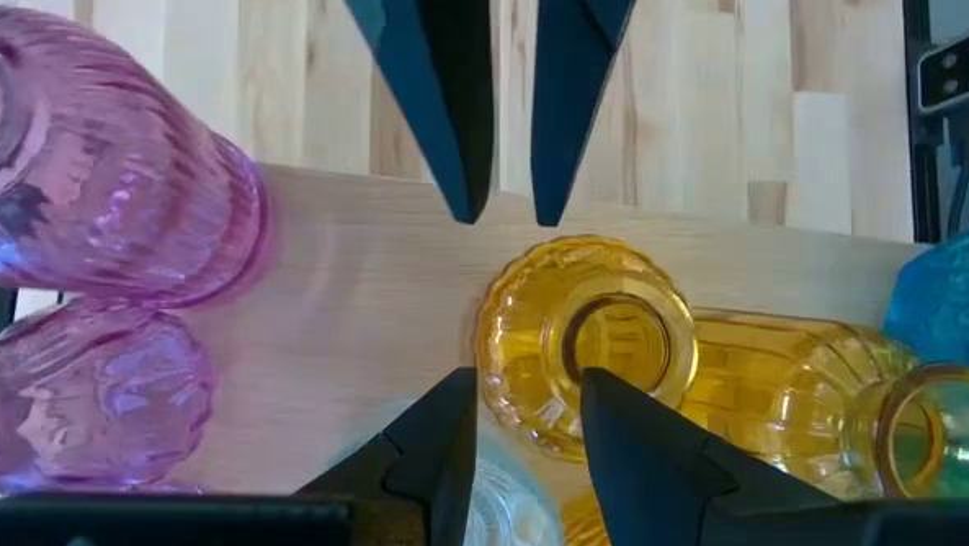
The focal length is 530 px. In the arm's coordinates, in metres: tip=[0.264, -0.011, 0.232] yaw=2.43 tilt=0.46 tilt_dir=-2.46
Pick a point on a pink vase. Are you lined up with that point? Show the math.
Pink vase: pixel (116, 205)
Spot straight below the gripper: (531, 388)
Gap right in the image ≈ -0.090 m
Gap up in the image ≈ 0.040 m
Image right, in the arm's axes = (cos(yaw), sin(yaw)) = (cos(2.43), sin(2.43)) = (-0.757, 0.653)
Image up, in the arm's axes = (-sin(yaw), cos(yaw)) = (-0.653, -0.757)
Move = gap right × image right + gap up × image up = -0.090 × (-0.757, 0.653) + 0.040 × (-0.653, -0.757) = (0.042, -0.089) m
New position = tip + move = (0.264, -0.011) + (0.042, -0.089) = (0.306, -0.100) m
Distance to move = √(0.042² + (-0.089)²) = 0.098 m
Lined up (within 0.02 m)? 0.098 ≥ 0.02, so no
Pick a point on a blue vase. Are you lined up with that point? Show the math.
Blue vase: pixel (948, 311)
Spot straight below the gripper: (531, 388)
Gap right in the image ≈ 0.167 m
Gap up in the image ≈ 0.022 m
Image right, in the arm's axes = (cos(yaw), sin(yaw)) = (cos(2.43), sin(2.43)) = (-0.757, 0.653)
Image up, in the arm's axes = (-sin(yaw), cos(yaw)) = (-0.653, -0.757)
Move = gap right × image right + gap up × image up = 0.167 × (-0.757, 0.653) + 0.022 × (-0.653, -0.757) = (-0.141, 0.092) m
New position = tip + move = (0.264, -0.011) + (-0.141, 0.092) = (0.123, 0.081) m
Distance to move = √((-0.141)² + 0.092²) = 0.168 m
Lined up (within 0.02 m)? 0.168 ≥ 0.02, so no
